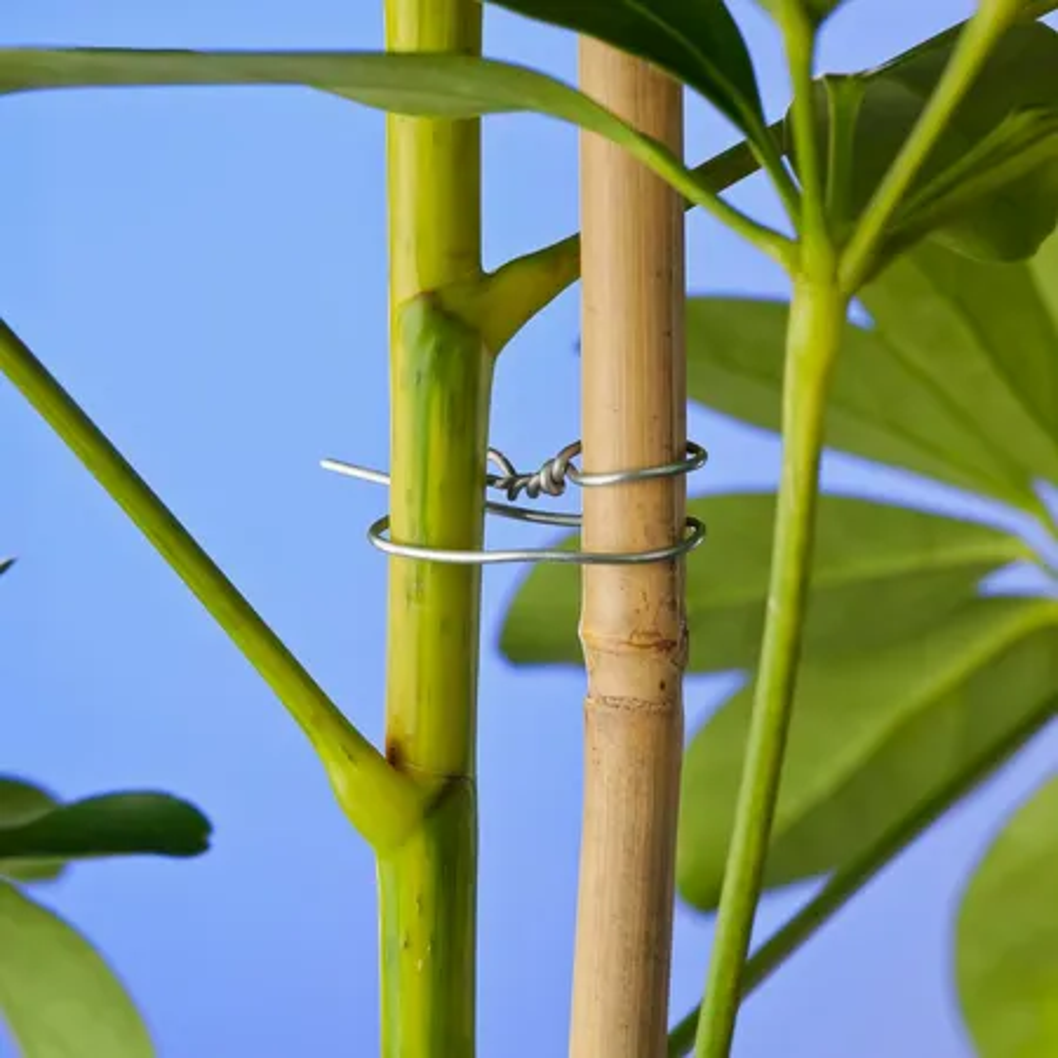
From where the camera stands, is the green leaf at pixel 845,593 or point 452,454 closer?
point 452,454
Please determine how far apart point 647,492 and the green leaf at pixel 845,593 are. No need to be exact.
4 in
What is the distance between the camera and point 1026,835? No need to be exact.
13 in
